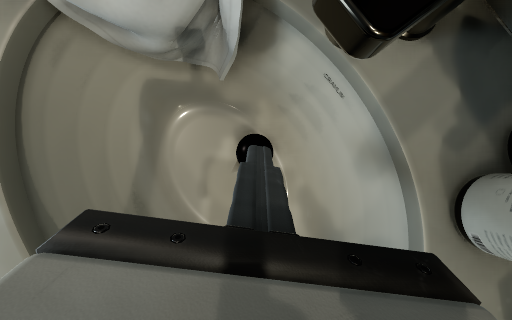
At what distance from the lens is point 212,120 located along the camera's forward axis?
37.1cm

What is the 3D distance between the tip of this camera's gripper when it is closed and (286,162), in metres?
0.171

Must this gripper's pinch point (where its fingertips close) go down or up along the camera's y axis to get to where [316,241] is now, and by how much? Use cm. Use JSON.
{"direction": "down", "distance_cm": 3.2}

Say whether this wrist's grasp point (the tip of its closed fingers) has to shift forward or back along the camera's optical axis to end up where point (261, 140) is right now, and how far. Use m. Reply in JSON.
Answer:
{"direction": "forward", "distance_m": 0.148}

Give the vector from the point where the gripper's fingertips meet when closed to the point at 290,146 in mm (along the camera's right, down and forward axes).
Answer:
(56, -20, 155)

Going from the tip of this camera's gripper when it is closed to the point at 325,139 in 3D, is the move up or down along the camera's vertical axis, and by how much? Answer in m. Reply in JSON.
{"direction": "up", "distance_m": 0.027}

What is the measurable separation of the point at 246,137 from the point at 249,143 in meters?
0.012

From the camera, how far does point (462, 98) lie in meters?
0.205

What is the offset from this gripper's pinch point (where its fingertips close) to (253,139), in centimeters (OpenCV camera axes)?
(-0.6, -3.1, 14.7)

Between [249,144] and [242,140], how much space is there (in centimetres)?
1.4

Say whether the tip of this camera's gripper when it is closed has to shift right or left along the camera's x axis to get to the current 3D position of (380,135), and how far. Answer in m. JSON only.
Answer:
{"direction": "right", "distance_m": 0.127}

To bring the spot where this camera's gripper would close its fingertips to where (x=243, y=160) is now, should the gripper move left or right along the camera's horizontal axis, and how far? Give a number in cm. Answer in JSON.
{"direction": "left", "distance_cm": 2.3}

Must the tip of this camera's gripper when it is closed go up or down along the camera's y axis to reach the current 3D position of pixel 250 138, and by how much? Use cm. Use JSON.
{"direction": "up", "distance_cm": 3.3}

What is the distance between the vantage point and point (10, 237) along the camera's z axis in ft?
0.580

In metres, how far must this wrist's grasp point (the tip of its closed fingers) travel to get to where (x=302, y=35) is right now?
0.137

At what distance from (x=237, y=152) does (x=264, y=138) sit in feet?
0.166

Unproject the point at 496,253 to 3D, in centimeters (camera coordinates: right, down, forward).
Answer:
(19.3, 7.5, 17.3)

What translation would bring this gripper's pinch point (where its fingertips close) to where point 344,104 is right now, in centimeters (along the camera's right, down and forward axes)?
(10.0, -6.1, 4.0)

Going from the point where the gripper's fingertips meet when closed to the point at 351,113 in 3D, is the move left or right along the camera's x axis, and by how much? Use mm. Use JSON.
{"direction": "right", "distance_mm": 107}

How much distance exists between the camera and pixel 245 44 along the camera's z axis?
28.3cm
